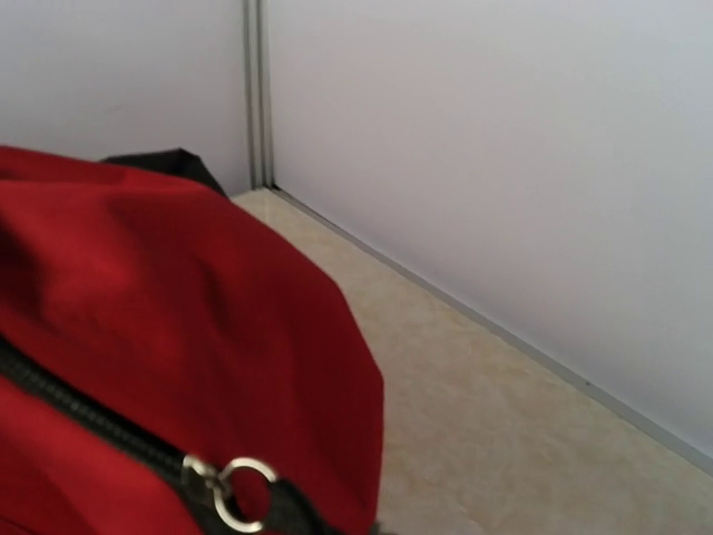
The camera sees point <706, 119> at a depth of 43.9 cm.
Looking at point <370, 216> and point <435, 492>, the one further back is point <370, 216>.
In this image, point <438, 155> is behind point <700, 274> by roughly 21.2 cm.
Along the camera's viewing axis, point <326, 266> is 78.9 cm out.
